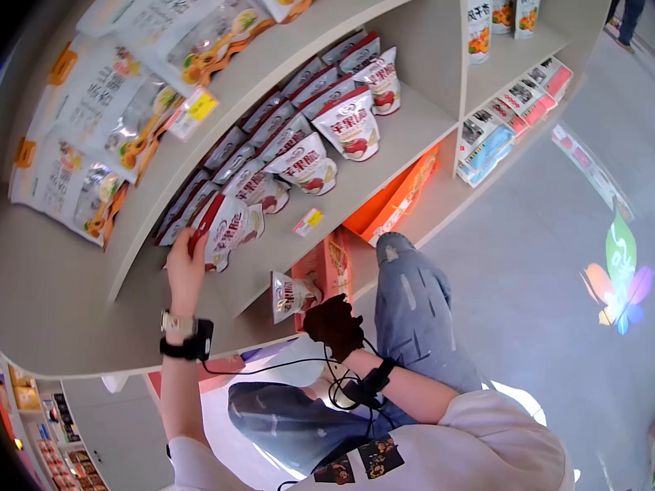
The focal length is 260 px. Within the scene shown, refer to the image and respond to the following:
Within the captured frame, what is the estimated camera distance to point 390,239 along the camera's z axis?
1.620ft

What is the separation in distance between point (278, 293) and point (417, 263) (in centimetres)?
32.6

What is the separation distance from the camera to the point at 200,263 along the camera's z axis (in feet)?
1.105

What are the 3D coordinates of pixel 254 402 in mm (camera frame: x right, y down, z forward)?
(-199, 402, 554)

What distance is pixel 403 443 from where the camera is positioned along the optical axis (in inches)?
9.81

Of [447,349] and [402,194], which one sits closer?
[447,349]

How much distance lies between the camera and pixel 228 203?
371mm

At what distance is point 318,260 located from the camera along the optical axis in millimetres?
731

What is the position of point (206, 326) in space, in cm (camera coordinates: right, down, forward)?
(-19.7, 12.8, 36.6)

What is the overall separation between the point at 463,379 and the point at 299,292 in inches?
16.82

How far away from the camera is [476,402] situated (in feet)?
0.927

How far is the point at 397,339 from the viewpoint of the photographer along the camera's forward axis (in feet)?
1.342

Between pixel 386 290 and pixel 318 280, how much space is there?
31.5 centimetres

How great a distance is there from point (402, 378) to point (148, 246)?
65.9cm

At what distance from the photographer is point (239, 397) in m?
0.575

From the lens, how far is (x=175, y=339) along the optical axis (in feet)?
0.976

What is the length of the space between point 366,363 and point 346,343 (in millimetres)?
67

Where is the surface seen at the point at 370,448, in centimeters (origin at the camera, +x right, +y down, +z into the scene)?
(5.2, 27.8, 26.6)

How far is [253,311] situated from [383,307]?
1.295ft
